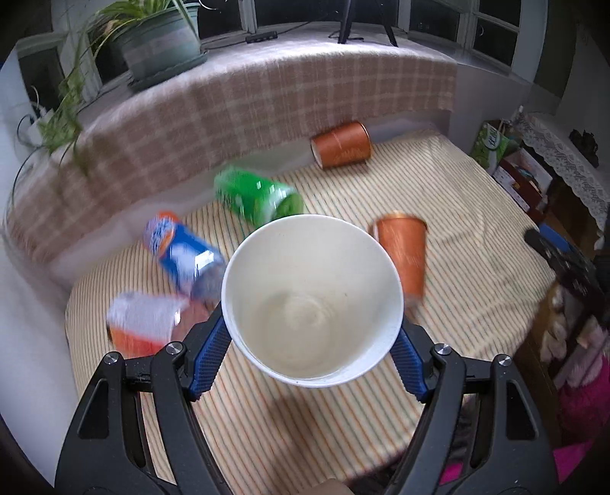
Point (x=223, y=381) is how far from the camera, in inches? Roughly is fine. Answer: About 8 in.
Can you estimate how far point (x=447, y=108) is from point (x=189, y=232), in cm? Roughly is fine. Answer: My estimate is 56 cm.
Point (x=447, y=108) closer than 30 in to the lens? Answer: Yes.
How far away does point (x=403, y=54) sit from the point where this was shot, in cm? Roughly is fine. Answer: 28 cm, roughly.
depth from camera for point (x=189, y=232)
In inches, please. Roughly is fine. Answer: Looks like 10 in.
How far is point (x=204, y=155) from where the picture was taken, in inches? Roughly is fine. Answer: Somewhere near 11 in.
